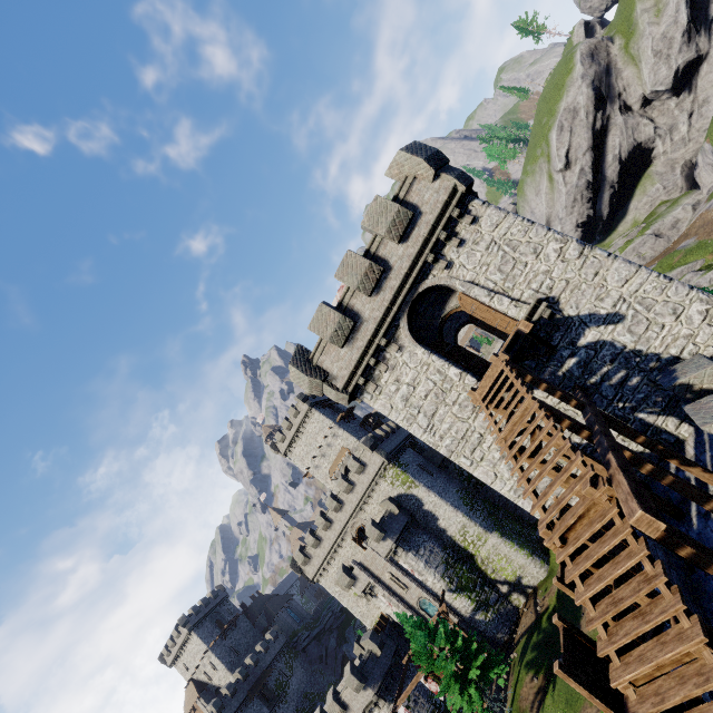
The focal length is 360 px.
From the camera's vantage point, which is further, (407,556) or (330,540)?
(330,540)

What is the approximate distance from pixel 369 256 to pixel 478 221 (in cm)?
464

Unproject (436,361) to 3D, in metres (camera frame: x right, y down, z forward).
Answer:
(3.31, 0.21, 14.81)

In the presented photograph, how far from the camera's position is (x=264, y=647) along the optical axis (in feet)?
216

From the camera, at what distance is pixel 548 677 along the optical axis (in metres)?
25.7

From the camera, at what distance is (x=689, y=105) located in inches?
2126

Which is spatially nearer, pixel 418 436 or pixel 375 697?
pixel 418 436

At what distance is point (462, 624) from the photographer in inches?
1439

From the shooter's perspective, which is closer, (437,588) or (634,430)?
(634,430)

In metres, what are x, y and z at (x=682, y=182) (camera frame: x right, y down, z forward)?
(51.96, -27.80, 56.84)

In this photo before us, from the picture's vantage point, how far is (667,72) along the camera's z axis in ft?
169

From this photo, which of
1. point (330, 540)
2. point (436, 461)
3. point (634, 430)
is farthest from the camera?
point (436, 461)

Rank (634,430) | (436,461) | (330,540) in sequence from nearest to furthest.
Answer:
1. (634,430)
2. (330,540)
3. (436,461)

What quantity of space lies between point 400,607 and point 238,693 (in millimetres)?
40660

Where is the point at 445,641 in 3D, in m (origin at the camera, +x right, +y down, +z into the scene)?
(6.60, 21.21, 26.56)

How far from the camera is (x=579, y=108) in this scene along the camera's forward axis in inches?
2221

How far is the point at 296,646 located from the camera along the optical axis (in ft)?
228

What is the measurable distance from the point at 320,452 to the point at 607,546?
180 feet

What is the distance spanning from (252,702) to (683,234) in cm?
9763

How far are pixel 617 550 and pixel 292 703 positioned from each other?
253ft

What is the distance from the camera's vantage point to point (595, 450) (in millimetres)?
12992

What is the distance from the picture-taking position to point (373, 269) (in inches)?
593

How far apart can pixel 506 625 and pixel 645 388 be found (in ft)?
116
